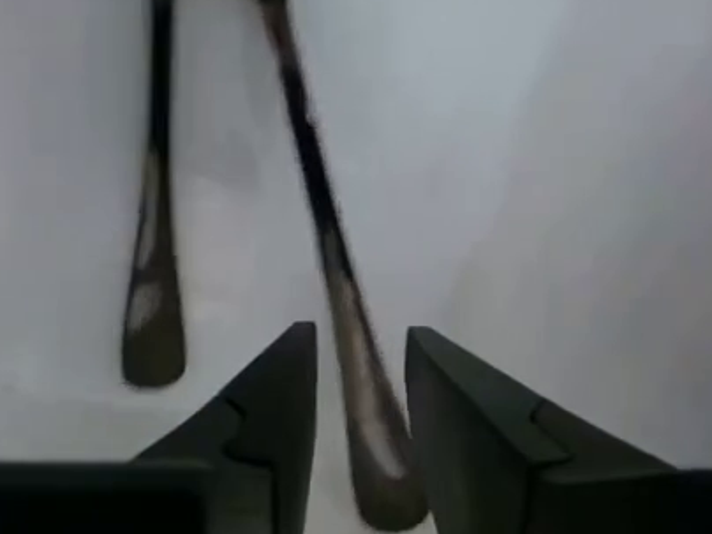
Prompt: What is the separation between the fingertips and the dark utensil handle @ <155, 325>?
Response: 63 millimeters

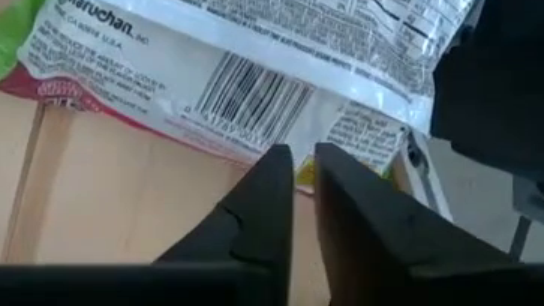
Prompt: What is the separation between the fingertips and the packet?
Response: 47 millimeters

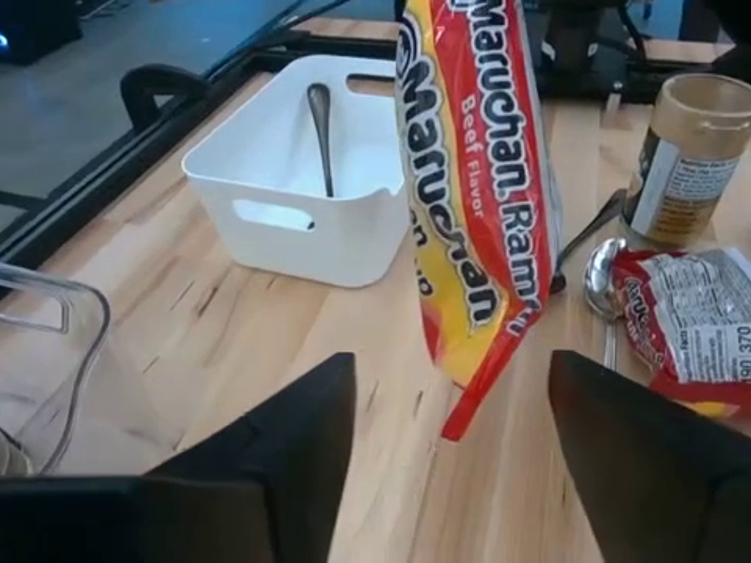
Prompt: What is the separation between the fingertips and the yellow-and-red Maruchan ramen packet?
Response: 53 millimeters

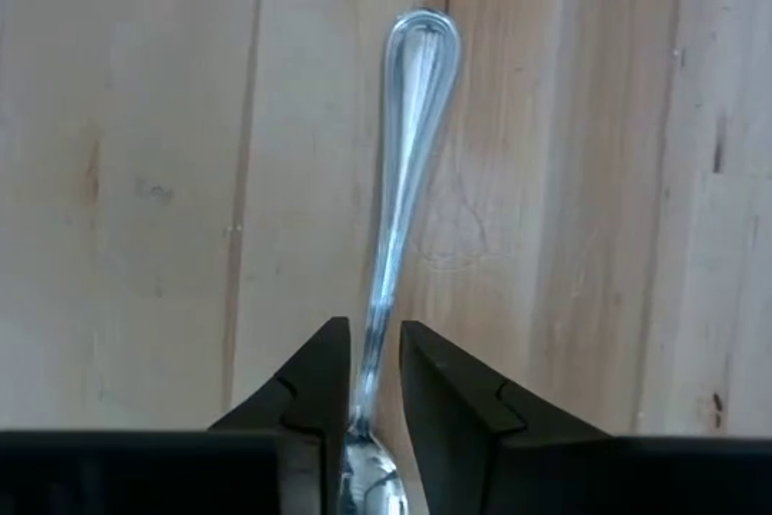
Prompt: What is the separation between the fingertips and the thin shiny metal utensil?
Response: 85 millimeters

